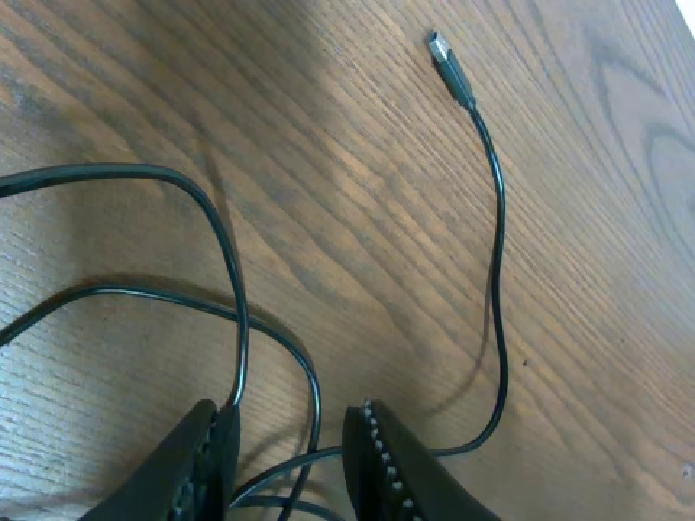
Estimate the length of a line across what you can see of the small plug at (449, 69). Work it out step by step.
True size ≈ 4.6 cm
Edges: (431, 35), (471, 109)
Size in the image = sqrt((471 - 431)^2 + (109 - 35)^2) = 84 px
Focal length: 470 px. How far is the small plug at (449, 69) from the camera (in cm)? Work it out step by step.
Depth = focal length * true size / size in the image = 470 * 4.6 / 84 = 25.7 cm
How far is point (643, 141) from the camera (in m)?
0.362
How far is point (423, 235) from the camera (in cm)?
25.9
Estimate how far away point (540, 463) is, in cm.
33.2
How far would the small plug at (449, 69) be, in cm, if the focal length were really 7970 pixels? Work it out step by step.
Depth = focal length * true size / size in the image = 7970 * 4.6 / 84 = 436.5 cm
